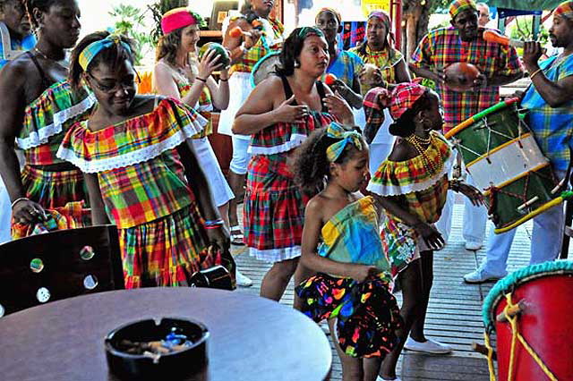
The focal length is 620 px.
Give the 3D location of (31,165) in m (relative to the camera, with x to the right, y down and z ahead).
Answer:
(-1.12, -0.11, 2.70)

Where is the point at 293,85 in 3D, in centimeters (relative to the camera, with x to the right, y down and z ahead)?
(3, -53, 308)

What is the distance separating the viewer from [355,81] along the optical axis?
4.20 meters

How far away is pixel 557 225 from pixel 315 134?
1.93 meters

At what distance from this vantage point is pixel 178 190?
2324 mm

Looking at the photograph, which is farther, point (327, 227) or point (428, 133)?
point (428, 133)

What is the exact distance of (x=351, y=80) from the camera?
4219 millimetres

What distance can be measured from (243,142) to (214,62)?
167cm

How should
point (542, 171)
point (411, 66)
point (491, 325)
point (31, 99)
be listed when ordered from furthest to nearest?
point (411, 66), point (542, 171), point (31, 99), point (491, 325)

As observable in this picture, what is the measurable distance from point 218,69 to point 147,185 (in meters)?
1.27

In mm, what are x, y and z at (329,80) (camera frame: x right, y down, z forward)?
(250, -632, 3545)

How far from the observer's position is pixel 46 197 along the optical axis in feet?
8.75

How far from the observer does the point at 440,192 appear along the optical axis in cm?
285

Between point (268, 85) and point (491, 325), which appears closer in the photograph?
point (491, 325)

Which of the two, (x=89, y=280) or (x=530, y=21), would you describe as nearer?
(x=89, y=280)

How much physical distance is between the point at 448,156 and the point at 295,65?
88 cm

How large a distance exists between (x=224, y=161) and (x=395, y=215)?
3.98 meters

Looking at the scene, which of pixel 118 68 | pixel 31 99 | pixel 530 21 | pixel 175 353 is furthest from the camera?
pixel 530 21

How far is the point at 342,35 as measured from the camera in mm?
6418

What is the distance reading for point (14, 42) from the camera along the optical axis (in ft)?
11.3

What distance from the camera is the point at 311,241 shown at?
2357mm

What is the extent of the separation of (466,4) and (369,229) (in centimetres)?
281

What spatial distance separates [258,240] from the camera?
3078 millimetres
